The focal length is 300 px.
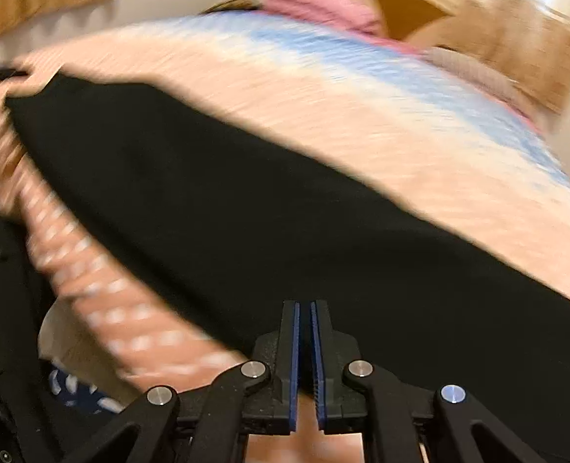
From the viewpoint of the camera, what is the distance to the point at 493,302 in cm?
16.4

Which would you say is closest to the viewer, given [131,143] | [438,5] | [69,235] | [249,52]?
[69,235]

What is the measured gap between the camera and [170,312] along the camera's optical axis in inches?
5.91

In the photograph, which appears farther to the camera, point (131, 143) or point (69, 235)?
point (131, 143)

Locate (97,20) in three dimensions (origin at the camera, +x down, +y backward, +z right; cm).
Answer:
(-124.3, -120.6, -113.8)

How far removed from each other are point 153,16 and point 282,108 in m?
1.971

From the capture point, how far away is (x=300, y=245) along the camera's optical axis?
0.183m

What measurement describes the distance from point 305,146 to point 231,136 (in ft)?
0.249

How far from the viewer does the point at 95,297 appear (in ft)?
0.511

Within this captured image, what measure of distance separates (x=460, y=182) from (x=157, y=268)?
1.084 ft

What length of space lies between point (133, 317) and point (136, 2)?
210.6 cm

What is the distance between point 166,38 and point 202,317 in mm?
758

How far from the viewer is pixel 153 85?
1.010 ft

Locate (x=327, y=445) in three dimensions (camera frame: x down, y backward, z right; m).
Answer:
(0.097, -0.111, 0.018)

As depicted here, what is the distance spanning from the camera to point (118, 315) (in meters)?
0.148

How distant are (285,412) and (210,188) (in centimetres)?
17.0

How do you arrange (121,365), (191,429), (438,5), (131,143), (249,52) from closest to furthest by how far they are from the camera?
1. (191,429)
2. (121,365)
3. (131,143)
4. (249,52)
5. (438,5)

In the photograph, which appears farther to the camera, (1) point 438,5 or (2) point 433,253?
(1) point 438,5

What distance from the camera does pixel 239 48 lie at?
0.593 meters

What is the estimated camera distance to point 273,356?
0.273 ft

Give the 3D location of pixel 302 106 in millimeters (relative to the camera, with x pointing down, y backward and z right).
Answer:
(-162, -371, 22)

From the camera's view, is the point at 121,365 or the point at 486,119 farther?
the point at 486,119

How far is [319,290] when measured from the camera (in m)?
0.164
